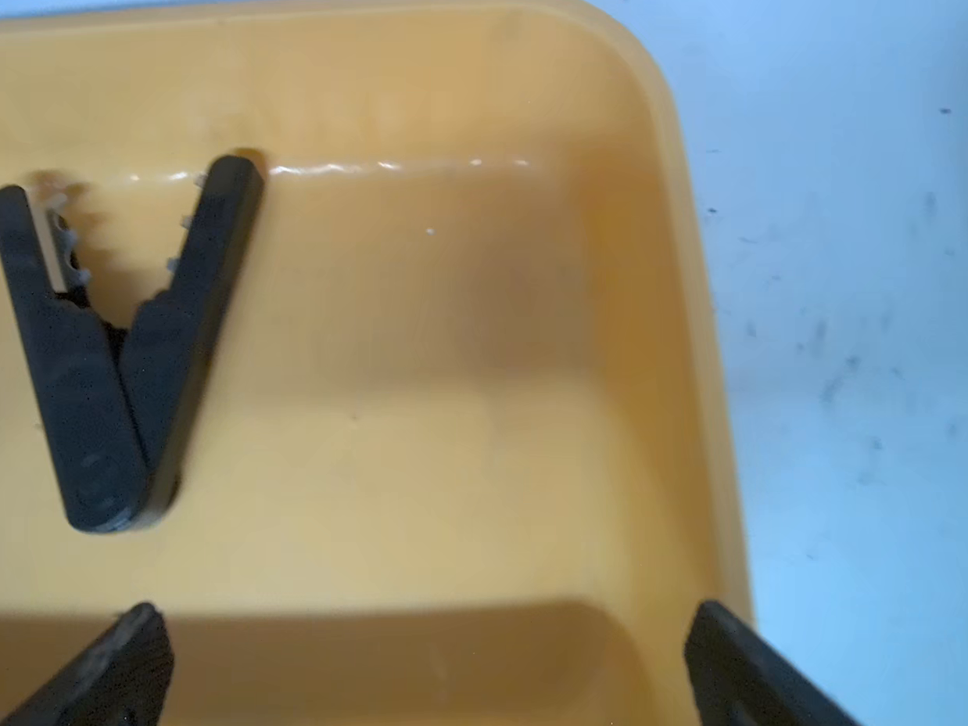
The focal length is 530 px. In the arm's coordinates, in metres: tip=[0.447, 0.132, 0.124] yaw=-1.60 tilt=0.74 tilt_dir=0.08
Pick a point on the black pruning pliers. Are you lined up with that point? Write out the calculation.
Black pruning pliers: at (120, 382)
Going straight down, the gripper lands at: (455, 557)
Gap right in the picture ≈ -0.121 m
Gap up in the picture ≈ 0.056 m
Picture right, in the arm's axes = (cos(yaw), sin(yaw)) = (cos(-1.60), sin(-1.60)) = (-0.029, -1.000)
Picture up, in the arm's axes = (-sin(yaw), cos(yaw)) = (1.000, -0.029)
Move = gap right * picture right + gap up * picture up = -0.121 * (-0.029, -1.000) + 0.056 * (1.000, -0.029) = (0.060, 0.119) m
New position = tip + move = (0.447, 0.132) + (0.060, 0.119) = (0.507, 0.251) m
Distance to move = sqrt(0.060^2 + 0.119^2) = 0.133 m
Lined up (within 0.02 m)? 0.133 >= 0.02, so no
